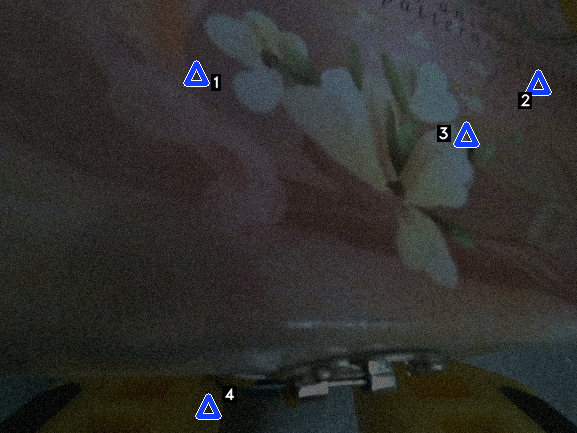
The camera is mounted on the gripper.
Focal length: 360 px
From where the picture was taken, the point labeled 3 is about 2 inches away.
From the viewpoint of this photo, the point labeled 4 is 3 inches away.
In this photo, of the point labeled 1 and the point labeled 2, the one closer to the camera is the point labeled 1.
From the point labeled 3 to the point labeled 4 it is 3 inches.
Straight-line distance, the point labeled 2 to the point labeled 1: 2 inches.
